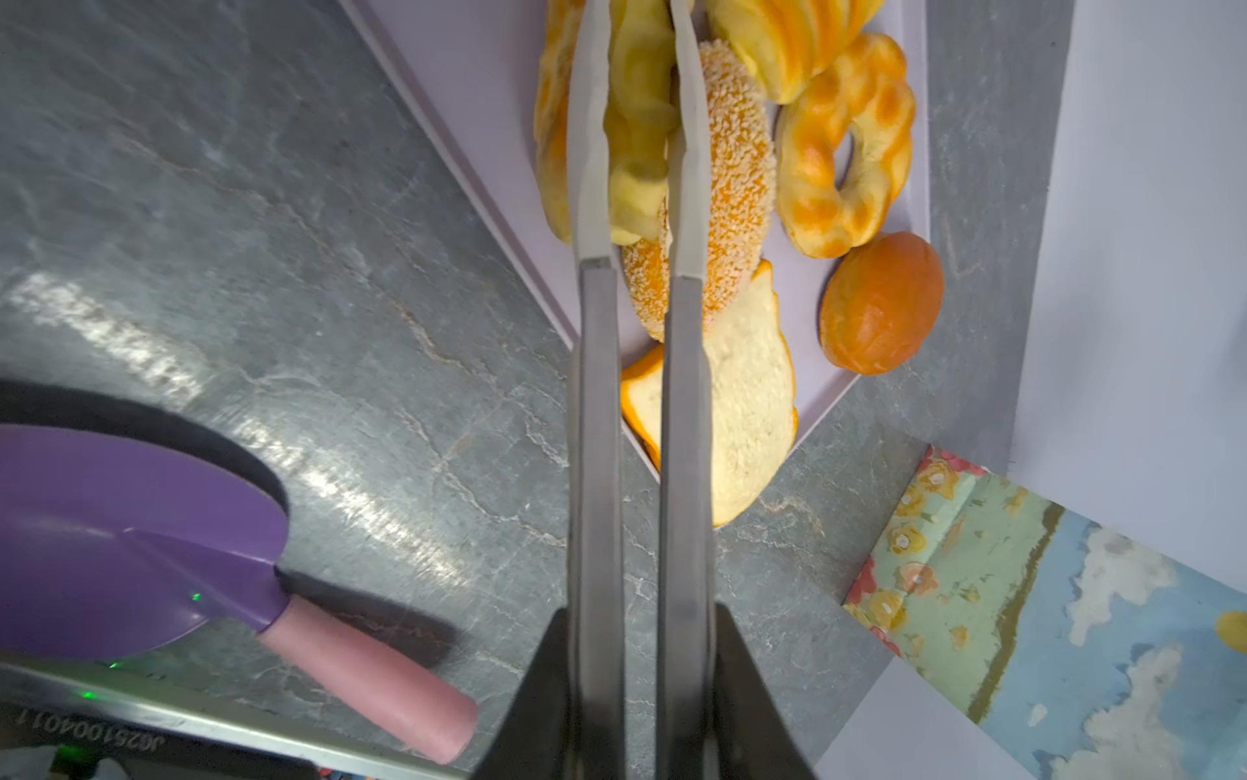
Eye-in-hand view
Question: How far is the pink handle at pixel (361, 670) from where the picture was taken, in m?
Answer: 0.179 m

